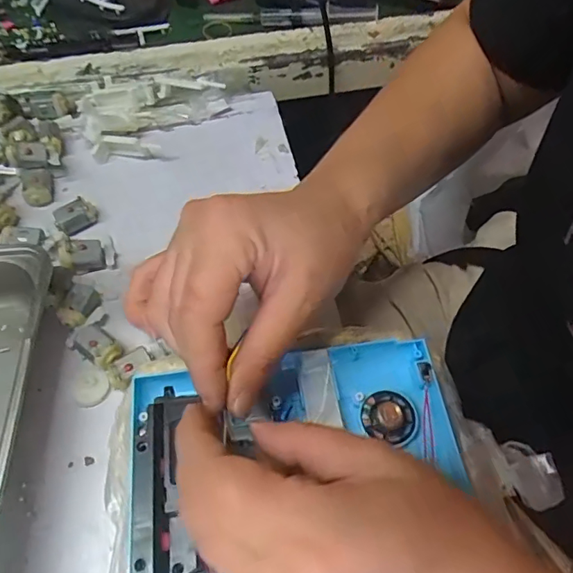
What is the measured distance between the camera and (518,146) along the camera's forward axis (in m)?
0.557

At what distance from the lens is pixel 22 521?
264 mm

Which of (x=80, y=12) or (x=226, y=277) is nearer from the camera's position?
(x=226, y=277)

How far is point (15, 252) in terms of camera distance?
30.3 cm

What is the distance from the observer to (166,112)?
0.428 meters

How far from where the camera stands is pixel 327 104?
1.666 feet

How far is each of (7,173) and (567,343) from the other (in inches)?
16.98

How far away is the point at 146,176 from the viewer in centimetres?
39.6

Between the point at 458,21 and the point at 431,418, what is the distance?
265 mm

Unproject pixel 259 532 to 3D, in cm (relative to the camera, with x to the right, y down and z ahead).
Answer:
(-0.8, 7.4, 14.7)

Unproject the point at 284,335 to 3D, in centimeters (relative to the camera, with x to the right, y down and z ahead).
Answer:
(-0.1, 2.1, 21.2)

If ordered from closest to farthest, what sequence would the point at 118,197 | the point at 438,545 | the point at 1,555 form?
1. the point at 438,545
2. the point at 1,555
3. the point at 118,197

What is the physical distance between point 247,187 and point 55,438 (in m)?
0.232

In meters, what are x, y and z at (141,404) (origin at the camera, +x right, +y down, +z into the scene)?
(-0.077, 0.063, 0.262)

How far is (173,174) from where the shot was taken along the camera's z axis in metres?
0.402

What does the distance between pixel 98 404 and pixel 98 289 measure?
0.265 feet

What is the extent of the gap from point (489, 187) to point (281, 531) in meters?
0.521

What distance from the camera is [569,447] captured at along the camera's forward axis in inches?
12.22

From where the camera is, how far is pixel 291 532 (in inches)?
5.67

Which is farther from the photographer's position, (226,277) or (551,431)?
(551,431)

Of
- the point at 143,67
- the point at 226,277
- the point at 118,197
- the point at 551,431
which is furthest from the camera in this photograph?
the point at 143,67

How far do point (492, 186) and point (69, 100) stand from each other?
0.454 meters

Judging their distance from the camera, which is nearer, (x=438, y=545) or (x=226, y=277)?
(x=438, y=545)
